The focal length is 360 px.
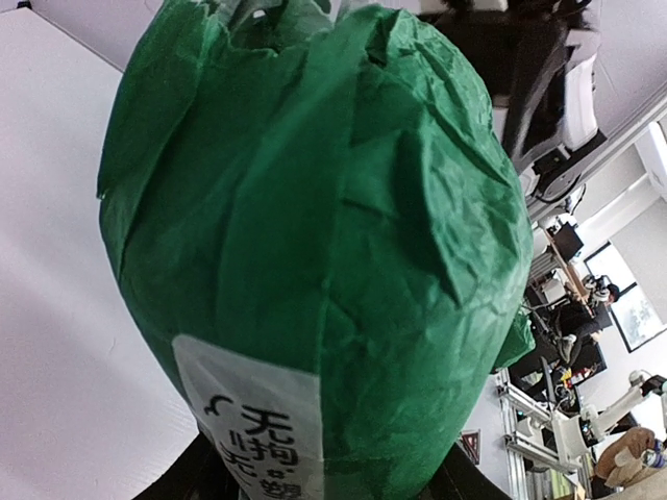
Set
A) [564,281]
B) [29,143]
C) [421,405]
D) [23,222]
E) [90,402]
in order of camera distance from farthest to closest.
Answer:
1. [564,281]
2. [29,143]
3. [23,222]
4. [90,402]
5. [421,405]

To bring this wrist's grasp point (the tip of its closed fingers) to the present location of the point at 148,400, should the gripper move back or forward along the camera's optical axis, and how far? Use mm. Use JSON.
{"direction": "forward", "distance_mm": 172}

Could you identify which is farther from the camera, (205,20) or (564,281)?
(564,281)

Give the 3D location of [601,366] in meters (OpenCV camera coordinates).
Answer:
(3.330, 1.466, 3.171)

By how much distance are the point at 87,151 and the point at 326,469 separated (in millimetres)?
452

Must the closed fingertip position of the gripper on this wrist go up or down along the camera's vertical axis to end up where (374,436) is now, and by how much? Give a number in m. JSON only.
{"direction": "up", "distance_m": 0.018}

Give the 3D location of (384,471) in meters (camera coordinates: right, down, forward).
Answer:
(0.012, 0.046, 0.061)

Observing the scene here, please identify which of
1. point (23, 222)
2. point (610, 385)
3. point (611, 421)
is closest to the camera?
point (23, 222)

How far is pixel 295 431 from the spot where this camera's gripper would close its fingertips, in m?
0.043

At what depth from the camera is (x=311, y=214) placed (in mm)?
53

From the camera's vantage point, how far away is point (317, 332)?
0.053 metres

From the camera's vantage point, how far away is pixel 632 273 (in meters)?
3.264

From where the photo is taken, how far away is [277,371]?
0.053m

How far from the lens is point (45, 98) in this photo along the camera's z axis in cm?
35.2

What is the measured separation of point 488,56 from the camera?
0.142 meters

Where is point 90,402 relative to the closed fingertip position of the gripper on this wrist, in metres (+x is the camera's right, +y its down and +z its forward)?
(-0.192, 0.078, 0.135)

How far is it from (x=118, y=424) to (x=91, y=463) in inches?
1.68

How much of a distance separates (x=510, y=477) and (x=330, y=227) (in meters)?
0.721

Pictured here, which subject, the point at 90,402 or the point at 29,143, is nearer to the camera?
the point at 90,402

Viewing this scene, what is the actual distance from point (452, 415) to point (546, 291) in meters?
3.325

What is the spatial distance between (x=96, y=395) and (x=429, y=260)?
302 millimetres

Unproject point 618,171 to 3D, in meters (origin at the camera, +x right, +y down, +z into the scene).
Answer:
(3.681, -0.903, 3.310)

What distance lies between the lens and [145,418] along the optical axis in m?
0.254

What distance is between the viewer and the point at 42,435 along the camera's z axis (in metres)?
0.185

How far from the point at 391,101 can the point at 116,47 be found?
0.656 m

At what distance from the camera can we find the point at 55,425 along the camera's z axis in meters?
0.197

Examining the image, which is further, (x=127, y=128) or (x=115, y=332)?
(x=115, y=332)
